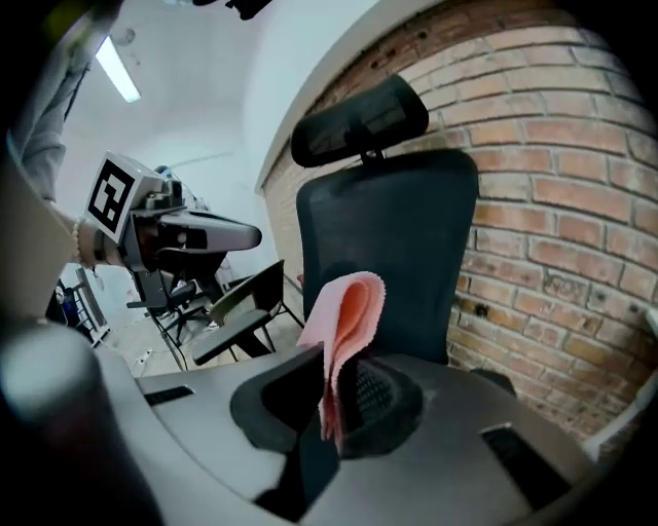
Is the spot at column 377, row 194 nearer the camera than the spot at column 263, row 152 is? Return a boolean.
true
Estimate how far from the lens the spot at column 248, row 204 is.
214.2 centimetres or so.
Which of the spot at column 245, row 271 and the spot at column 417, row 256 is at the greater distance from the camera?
The spot at column 245, row 271 is deeper.
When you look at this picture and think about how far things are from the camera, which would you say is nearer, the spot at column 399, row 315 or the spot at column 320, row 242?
The spot at column 399, row 315, by the look of it.
